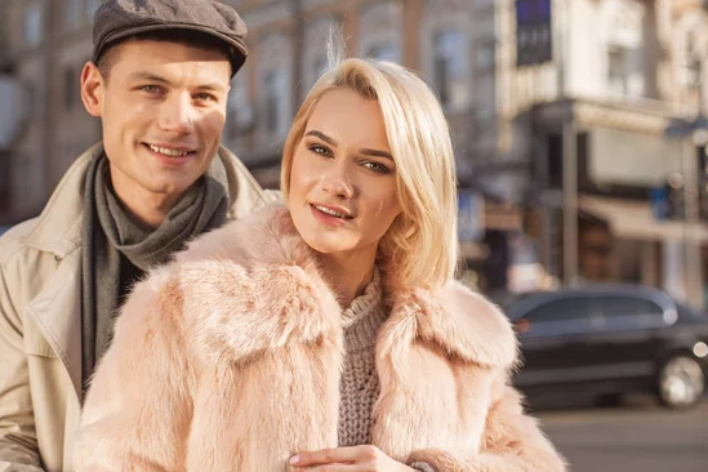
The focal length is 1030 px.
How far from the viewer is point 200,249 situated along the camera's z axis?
6.99 ft

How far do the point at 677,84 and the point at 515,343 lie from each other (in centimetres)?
2206

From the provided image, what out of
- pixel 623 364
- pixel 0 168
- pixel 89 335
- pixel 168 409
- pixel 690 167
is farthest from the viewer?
pixel 0 168

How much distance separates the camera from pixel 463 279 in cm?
289

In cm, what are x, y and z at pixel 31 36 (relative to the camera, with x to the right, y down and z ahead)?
(-1019, -630, 3262)

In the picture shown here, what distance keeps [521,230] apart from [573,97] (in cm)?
283

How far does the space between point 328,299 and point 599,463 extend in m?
7.27

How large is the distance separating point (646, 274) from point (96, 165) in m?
21.0

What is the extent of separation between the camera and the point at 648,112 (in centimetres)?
2209

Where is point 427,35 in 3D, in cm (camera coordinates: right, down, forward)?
(156, -425, 2179)

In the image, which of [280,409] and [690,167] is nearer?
[280,409]

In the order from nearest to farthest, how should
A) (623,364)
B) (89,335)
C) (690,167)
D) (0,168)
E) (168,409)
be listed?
(168,409) → (89,335) → (623,364) → (690,167) → (0,168)

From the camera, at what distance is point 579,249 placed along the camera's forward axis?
2150 centimetres

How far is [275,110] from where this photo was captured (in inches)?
979

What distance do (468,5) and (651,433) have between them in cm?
1243

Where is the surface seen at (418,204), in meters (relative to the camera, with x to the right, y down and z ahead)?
(0.14, -0.07, 2.18)

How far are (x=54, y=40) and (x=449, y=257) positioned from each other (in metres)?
30.7

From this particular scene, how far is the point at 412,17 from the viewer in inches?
868

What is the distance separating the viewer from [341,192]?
6.93 feet

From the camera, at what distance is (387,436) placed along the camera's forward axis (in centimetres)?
214

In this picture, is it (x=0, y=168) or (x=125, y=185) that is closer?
(x=125, y=185)

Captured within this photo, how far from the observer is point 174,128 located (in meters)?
2.41

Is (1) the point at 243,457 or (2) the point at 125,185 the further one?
(2) the point at 125,185
